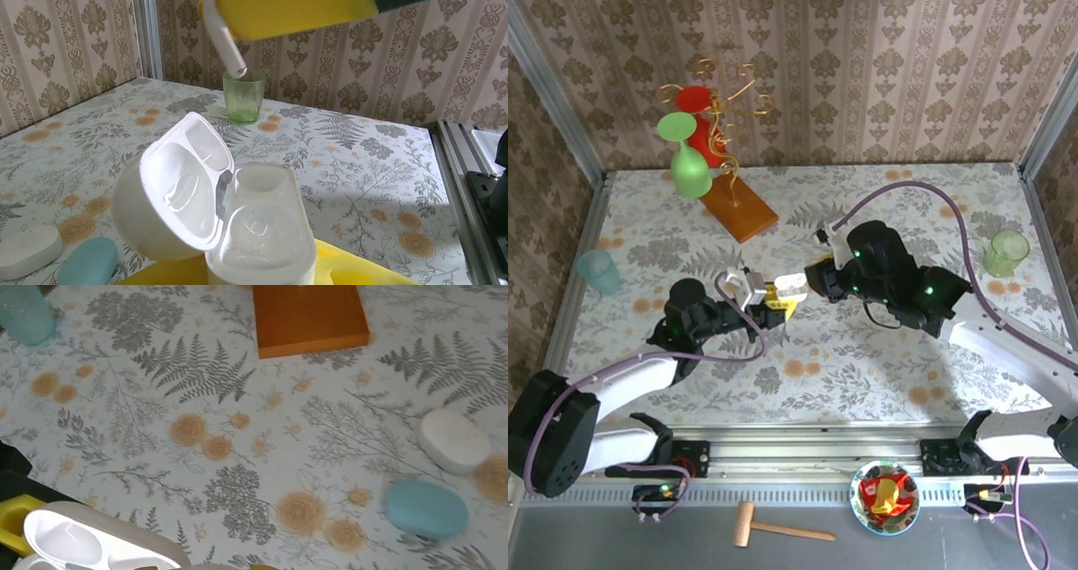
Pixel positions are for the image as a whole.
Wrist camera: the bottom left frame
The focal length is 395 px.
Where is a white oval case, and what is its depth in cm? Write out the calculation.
Position in the image: (454, 441)
Endpoints: (433, 462), (470, 421)
Size in the image = sqrt((470 - 433)^2 + (462 - 421)^2) = 55 px
True size: about 4.6 cm
Distance from the camera = focal length * true size / size in the image = 395 * 4.6 / 55 = 33.0 cm
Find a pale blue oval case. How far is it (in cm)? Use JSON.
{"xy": [426, 507], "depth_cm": 31.2}
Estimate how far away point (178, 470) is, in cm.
40.6
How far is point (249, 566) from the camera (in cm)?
34.4
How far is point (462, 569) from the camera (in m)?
0.31
